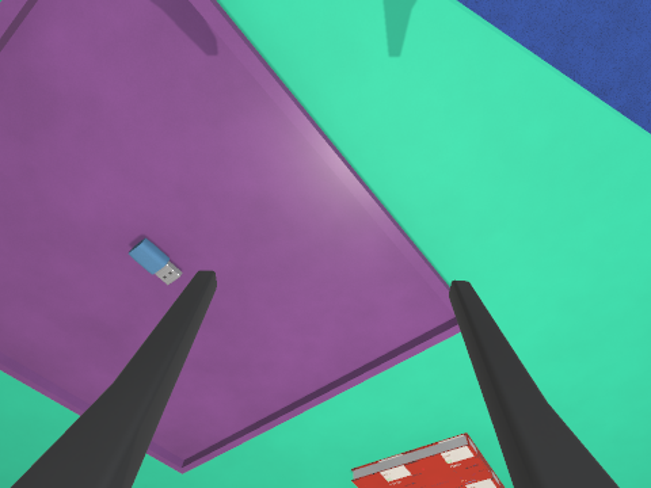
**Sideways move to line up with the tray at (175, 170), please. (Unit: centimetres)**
Left: 9.2 centimetres.

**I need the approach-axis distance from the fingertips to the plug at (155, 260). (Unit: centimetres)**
About 11.3 centimetres.

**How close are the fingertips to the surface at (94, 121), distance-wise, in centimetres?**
About 17.9 centimetres.

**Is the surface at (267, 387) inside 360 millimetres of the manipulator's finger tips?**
Yes.

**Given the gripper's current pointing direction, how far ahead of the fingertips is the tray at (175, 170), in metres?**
About 0.123 metres.

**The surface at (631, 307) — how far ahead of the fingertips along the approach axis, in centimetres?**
About 13.0 centimetres.

